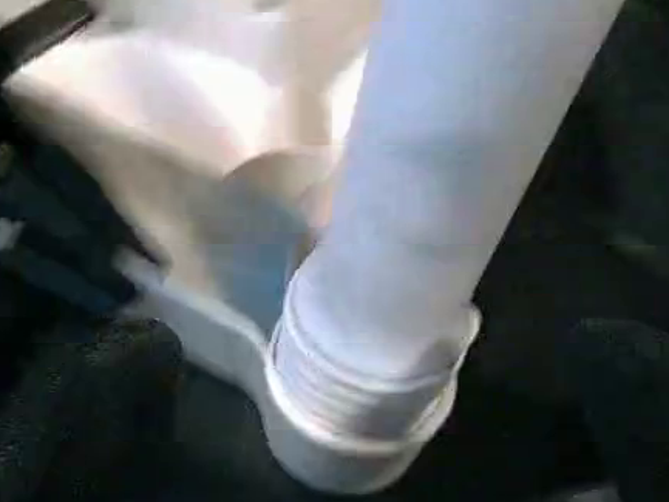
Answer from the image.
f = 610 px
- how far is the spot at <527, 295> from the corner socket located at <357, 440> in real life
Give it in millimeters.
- About 117 mm, straight-line.
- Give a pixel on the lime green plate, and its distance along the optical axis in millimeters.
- I can't find the lime green plate in this picture.
